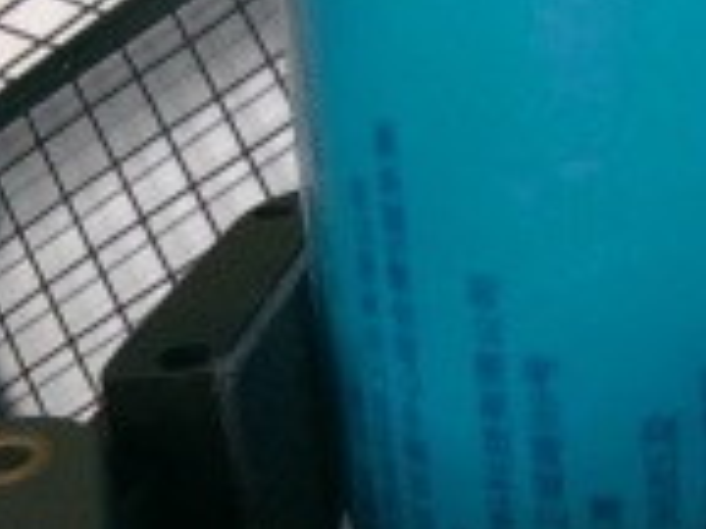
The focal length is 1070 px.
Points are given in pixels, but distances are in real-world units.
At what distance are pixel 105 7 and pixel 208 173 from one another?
42mm

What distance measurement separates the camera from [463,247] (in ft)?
0.208

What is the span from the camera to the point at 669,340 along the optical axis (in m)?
0.059

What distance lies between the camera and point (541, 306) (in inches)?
2.42

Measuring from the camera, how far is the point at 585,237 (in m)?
0.060

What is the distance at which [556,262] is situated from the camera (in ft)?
0.201

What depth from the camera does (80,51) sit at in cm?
23.7

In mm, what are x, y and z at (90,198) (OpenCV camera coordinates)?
(-52, -14, 240)

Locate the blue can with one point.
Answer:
[693,286]

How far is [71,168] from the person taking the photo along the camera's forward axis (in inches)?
9.50

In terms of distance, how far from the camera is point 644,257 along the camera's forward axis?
0.058 meters

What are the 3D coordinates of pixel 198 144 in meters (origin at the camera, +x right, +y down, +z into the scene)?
(-0.029, -0.024, 0.226)
